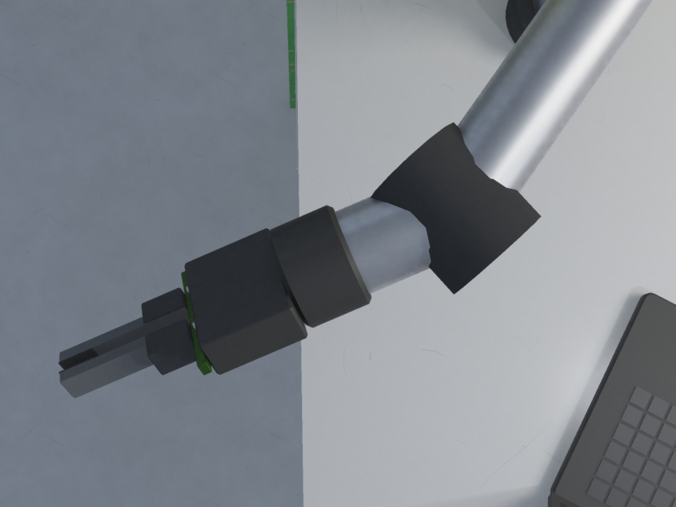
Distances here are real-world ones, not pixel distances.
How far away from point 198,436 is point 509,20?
0.971 metres

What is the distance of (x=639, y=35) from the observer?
3.133 ft

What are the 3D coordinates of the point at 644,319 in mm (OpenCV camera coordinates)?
(292, 63, 900)

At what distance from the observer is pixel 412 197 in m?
0.569

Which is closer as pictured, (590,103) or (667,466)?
(667,466)

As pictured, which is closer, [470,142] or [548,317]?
[470,142]

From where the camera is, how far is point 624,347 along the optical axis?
89.5cm

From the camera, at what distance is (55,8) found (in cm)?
172.7

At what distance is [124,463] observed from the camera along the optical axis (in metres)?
1.614

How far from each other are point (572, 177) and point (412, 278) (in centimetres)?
18.9

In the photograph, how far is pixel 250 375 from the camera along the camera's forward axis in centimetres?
164.5

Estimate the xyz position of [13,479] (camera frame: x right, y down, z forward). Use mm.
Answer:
(-550, 383, 1603)

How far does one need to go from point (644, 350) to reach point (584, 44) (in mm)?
410

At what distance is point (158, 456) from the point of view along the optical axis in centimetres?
161.8

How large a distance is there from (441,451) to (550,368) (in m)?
0.131

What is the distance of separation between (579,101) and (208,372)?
0.936 ft

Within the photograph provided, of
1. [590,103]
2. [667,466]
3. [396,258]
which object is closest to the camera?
[396,258]

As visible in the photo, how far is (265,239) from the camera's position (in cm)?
61.6

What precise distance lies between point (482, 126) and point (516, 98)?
2.7 centimetres

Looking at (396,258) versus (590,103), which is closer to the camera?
(396,258)

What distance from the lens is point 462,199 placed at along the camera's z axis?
1.849 ft

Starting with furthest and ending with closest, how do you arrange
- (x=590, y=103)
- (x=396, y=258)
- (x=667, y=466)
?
(x=590, y=103), (x=667, y=466), (x=396, y=258)

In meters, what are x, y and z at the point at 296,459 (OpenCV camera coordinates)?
(-0.071, 0.355, 1.627)
